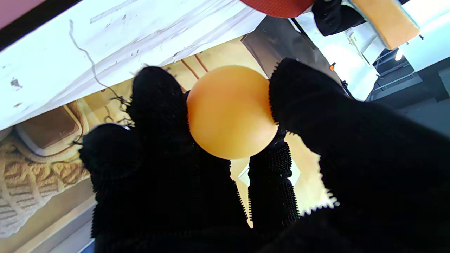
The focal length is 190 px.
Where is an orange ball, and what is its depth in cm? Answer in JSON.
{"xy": [233, 127], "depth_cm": 9.0}
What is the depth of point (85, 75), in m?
0.365
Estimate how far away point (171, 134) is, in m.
0.085
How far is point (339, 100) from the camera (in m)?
0.065
